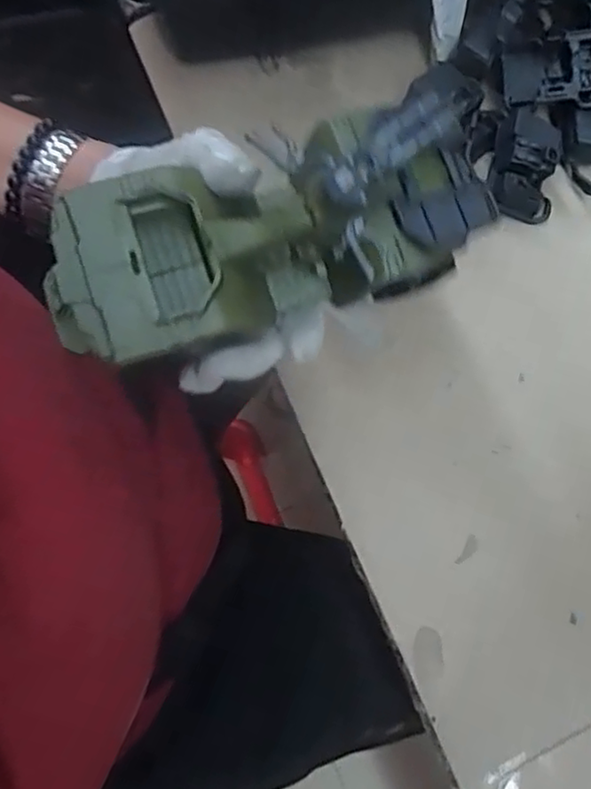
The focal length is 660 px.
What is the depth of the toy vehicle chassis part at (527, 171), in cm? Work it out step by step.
Endpoints: (534, 106), (514, 220)
Real size ~ 8.0 cm
Size in the image = sqrt((534 - 514)**2 + (220 - 106)**2) = 116 px
Distance from the camera = focal length * real size / size in the image = 660 * 8.0 / 116 = 45.5 cm
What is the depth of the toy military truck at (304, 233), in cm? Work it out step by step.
Endpoints: (46, 308), (471, 167)
Real size ~ 19.9 cm
Size in the image = sqrt((471 - 46)**2 + (308 - 167)**2) = 448 px
Distance from the camera = focal length * real size / size in the image = 660 * 19.9 / 448 = 29.3 cm
